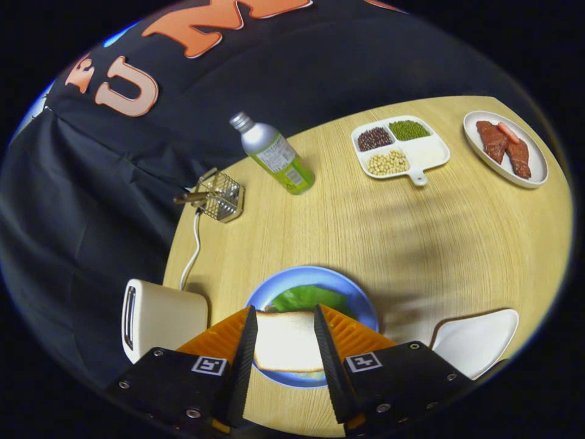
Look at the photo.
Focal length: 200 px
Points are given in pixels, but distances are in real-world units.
What is the Euclidean distance between pixel (175, 151) and pixel (375, 281)?
Answer:
Roughly 36.7 inches.
So how far away from us is pixel (175, 151) in this picture?
Answer:
Roughly 29.4 inches.
camera to the flat green lettuce leaf @ (308, 297) distance pls
Answer:
Roughly 9.5 inches.
how far away is the round blue plate @ (360, 299) from the light wood tabletop @ (436, 244)
Answer:
Roughly 5.0 inches.
The light wood tabletop @ (436, 244) is how far from the camera?
Answer:
Roughly 8.1 inches.
